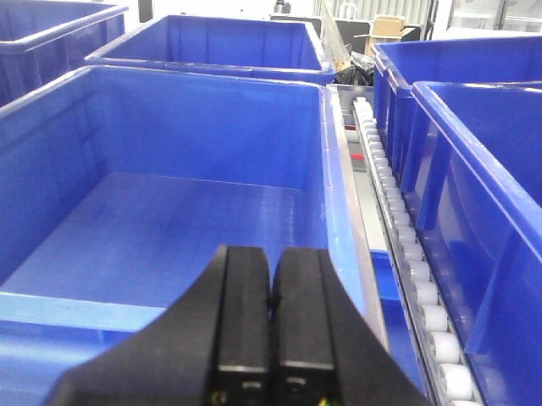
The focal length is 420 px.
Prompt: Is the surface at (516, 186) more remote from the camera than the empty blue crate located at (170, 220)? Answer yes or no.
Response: no

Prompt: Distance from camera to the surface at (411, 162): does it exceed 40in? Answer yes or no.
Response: no

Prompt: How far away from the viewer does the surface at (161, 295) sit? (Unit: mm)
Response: 427mm

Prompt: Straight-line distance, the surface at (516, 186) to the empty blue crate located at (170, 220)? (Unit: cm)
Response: 38.1cm

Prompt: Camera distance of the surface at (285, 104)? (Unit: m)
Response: 0.561m

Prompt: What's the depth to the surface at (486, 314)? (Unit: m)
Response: 0.355m

